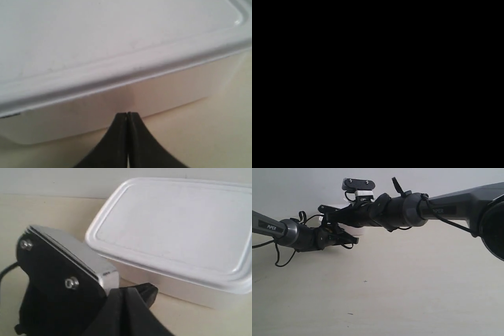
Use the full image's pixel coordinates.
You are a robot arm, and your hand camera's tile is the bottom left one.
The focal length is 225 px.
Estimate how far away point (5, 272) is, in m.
0.366
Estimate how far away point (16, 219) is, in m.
0.460
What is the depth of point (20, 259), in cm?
13.8
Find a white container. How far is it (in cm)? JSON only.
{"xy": [179, 232], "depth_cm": 24.9}
